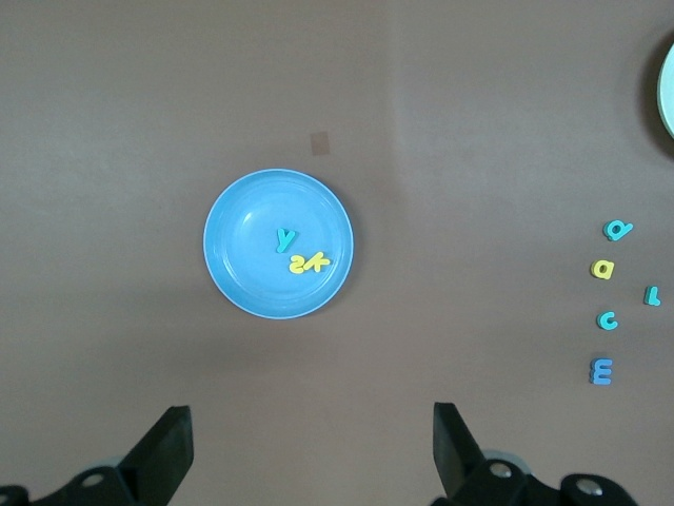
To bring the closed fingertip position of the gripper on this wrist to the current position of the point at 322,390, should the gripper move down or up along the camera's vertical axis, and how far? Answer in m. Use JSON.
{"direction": "down", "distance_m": 0.126}

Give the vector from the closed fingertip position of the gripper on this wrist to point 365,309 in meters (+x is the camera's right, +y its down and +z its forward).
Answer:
(0.046, 0.009, 0.402)

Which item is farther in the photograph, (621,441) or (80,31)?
(621,441)

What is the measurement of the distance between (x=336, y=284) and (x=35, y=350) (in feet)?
1.46

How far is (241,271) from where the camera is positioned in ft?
1.83

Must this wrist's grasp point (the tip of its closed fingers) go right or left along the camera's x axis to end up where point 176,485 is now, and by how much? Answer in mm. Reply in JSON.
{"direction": "left", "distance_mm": 44}

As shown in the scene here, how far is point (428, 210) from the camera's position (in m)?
0.55

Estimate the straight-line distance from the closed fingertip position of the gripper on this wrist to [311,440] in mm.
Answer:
468

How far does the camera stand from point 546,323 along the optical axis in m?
0.56

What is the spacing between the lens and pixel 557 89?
0.53 metres

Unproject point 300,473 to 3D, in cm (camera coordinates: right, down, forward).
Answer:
(-5.8, 31.5, 59.2)

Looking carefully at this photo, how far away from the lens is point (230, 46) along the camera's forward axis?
0.53m

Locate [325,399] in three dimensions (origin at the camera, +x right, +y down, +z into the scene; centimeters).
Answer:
(-2.0, 20.1, 57.9)

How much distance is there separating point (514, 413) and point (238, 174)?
1.674 feet

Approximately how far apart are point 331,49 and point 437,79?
14.5cm

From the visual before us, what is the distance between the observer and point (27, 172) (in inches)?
21.88

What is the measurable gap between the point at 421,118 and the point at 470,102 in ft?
0.22

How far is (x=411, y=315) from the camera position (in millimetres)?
565

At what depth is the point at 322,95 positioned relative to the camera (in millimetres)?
538

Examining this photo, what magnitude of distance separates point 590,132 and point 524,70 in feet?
0.39

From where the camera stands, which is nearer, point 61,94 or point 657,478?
point 61,94

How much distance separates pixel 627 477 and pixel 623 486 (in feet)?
0.05

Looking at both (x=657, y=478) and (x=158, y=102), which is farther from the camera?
(x=657, y=478)

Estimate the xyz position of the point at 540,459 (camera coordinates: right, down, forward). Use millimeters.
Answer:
(288, 290, 582)

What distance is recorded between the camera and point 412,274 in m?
0.56
